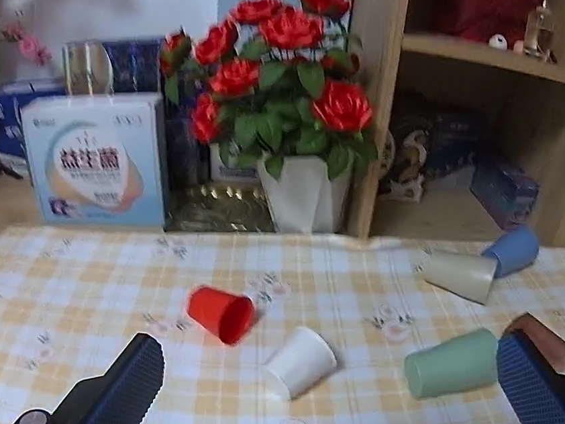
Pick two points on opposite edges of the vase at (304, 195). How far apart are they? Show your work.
Actual size ≈ 13.0 cm
Endpoints: (266, 195), (345, 195)
Size in pixels = 345 - 266 = 79 px
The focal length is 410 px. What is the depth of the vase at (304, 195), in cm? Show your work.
Depth = focal length × actual size / size in pixels = 410 × 13.0 / 79 = 67.5 cm
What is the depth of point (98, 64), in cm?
66.0
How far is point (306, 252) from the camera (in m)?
0.66
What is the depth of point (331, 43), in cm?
52.2
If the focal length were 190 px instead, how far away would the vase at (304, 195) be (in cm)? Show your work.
Depth = focal length × actual size / size in pixels = 190 × 13.0 / 79 = 31.3 cm
